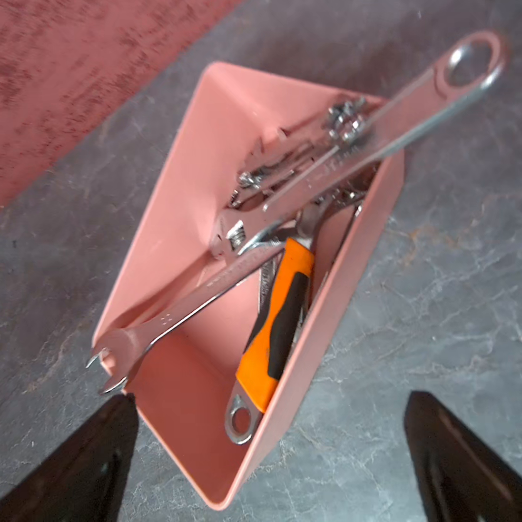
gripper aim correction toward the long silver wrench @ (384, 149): Right by 0.06 meters, then up by 0.05 meters
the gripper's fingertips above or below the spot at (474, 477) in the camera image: Above
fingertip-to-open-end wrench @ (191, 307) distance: 0.16 meters
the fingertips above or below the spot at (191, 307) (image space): Below
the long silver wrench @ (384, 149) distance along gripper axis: 0.10 meters
